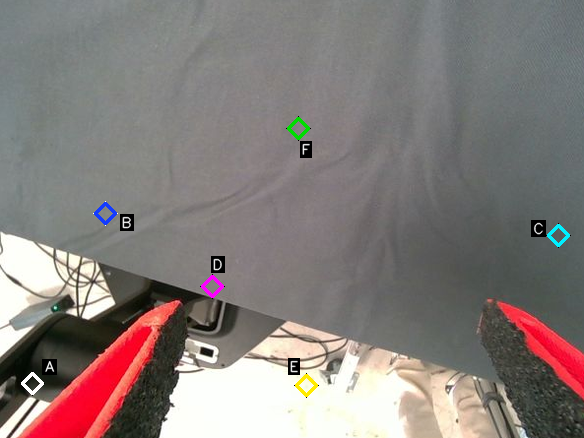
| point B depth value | 29.5 cm. |
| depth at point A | 55.6 cm. |
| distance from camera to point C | 24.5 cm. |
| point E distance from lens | 157.8 cm. |
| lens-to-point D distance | 30.3 cm. |
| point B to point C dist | 32.4 cm. |
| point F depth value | 24.9 cm. |
